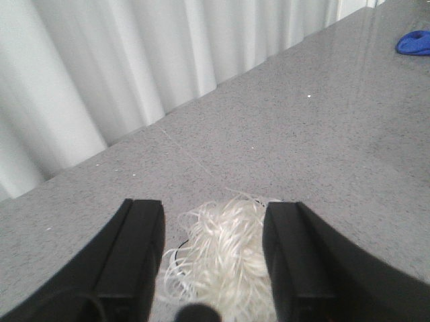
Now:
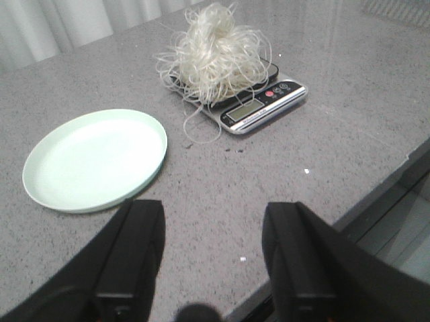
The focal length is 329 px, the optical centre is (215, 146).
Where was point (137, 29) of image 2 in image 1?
[136, 142]
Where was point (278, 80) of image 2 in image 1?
hidden
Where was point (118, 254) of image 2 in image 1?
on the gripper
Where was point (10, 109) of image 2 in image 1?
out of view
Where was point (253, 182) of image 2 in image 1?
out of view
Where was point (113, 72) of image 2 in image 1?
hidden
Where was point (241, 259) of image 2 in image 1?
out of view
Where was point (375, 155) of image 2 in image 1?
out of view
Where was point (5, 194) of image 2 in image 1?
out of view
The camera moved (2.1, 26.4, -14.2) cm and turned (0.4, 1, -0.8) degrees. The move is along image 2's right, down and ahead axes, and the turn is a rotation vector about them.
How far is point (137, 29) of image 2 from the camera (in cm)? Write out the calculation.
In image 1: (136, 142)
Lens distortion: small
With the camera's turn undone = (136, 142) rotated by (-0.4, -1, 0.8) degrees = (130, 143)
Shift in y = 143 − 29 = 114 px
Pixels from centre = 143 − 146 = -3 px
Depth = (focal length × move down − pixels from centre × move ahead) ÷ shift = (329 × 26.4 − (-3) × (-14.2)) ÷ 114 = (8685.6 − 42.6) ÷ 114 = 8643 ÷ 114 = 75.8 cm
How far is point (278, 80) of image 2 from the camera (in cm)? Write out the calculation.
In image 1: hidden, so can't triangulate
Estimated depth ≈ 51.1 cm
